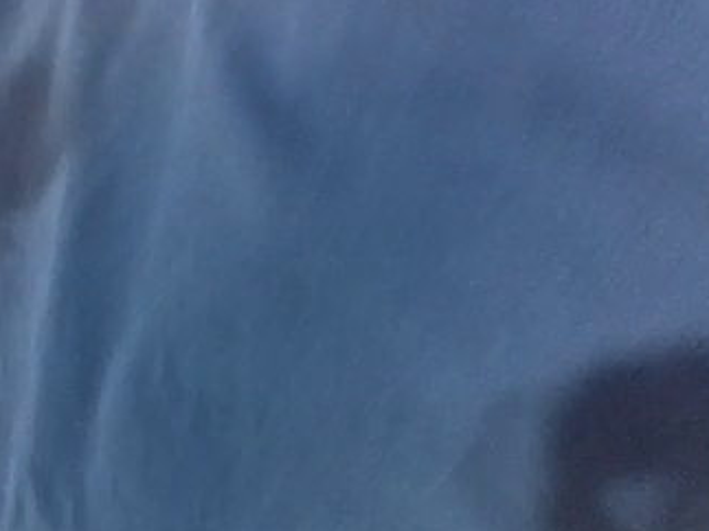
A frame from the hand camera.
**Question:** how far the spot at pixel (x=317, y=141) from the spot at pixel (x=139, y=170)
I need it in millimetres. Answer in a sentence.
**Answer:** The segment joining the spot at pixel (x=317, y=141) and the spot at pixel (x=139, y=170) has a length of 48 millimetres.

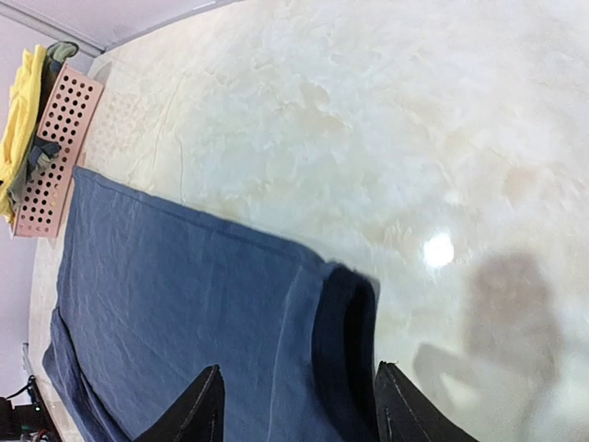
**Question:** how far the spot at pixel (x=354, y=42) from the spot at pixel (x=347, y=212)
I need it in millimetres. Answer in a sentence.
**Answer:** The segment joining the spot at pixel (x=354, y=42) and the spot at pixel (x=347, y=212) has a length of 115 millimetres.

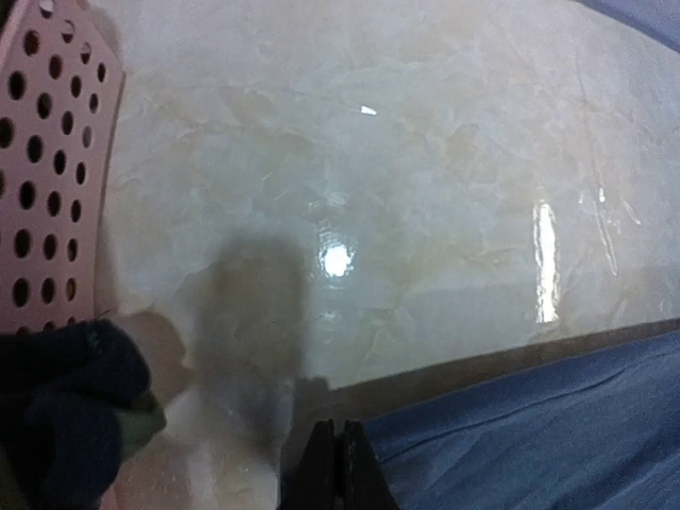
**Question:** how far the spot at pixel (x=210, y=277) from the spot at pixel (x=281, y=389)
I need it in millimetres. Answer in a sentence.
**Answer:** The segment joining the spot at pixel (x=210, y=277) and the spot at pixel (x=281, y=389) has a length of 54 millimetres.

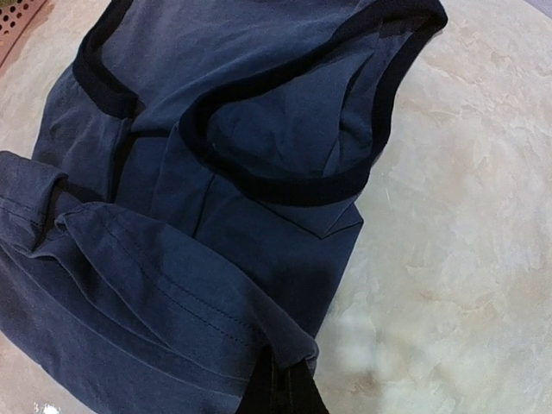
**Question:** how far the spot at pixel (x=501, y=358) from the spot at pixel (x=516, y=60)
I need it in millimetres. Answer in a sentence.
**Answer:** The segment joining the spot at pixel (x=501, y=358) and the spot at pixel (x=516, y=60) has a length of 262 millimetres.

